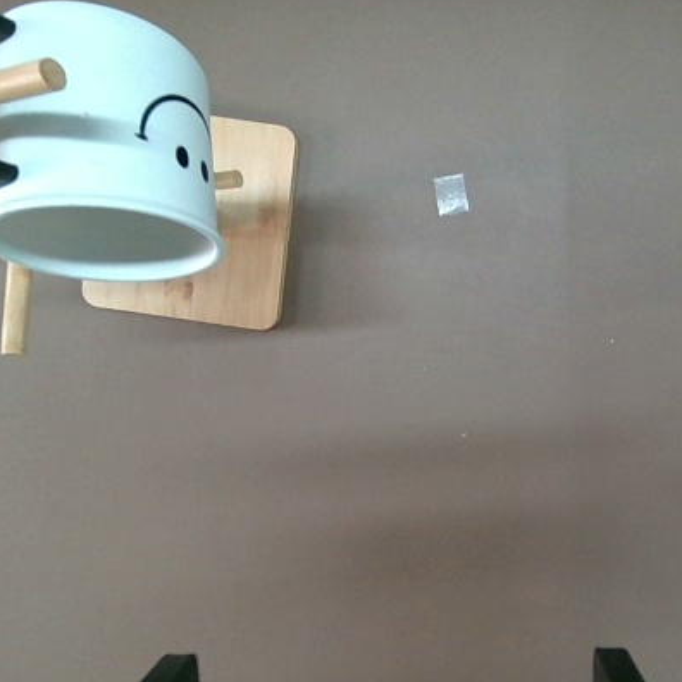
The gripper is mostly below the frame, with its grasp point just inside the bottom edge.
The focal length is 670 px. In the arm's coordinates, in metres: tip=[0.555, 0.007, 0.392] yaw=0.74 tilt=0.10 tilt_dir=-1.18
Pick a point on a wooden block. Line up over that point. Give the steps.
Wooden block: pixel (240, 293)
Where the gripper would land: (446, 404)
Gap right in the picture ≈ -0.164 m
Gap up in the picture ≈ 0.094 m
Picture right, in the arm's axes = (cos(yaw), sin(yaw)) = (cos(0.74), sin(0.74)) = (0.738, 0.674)
Picture up, in the arm's axes = (-sin(yaw), cos(yaw)) = (-0.674, 0.738)
Move = gap right * picture right + gap up * picture up = -0.164 * (0.738, 0.674) + 0.094 * (-0.674, 0.738) = (-0.184, -0.041) m
Goal = tip + move = (0.555, 0.007) + (-0.184, -0.041) = (0.371, -0.034) m
Distance to move = sqrt((-0.184)^2 + (-0.041)^2) = 0.189 m
Already lined up (within 0.02 m)? 0.189 >= 0.02, so no
